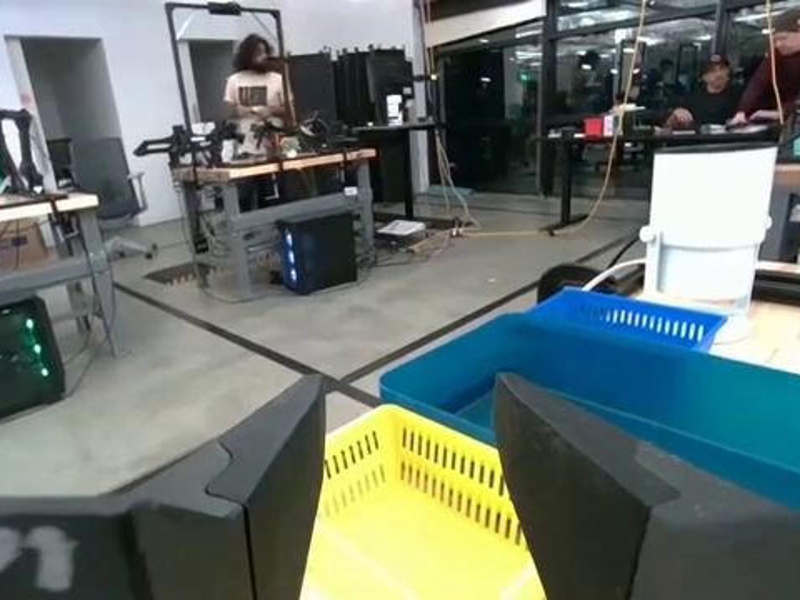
Query: Should the hand be moved left or right to match up with the yellow bin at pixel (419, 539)?
Result: Right
Query: What's the approach-axis offset to the yellow bin from the fingertips?
Result: 15.4 centimeters
Query: camera view, up or down, to get the fingers pointed at the yellow bin
Result: Down
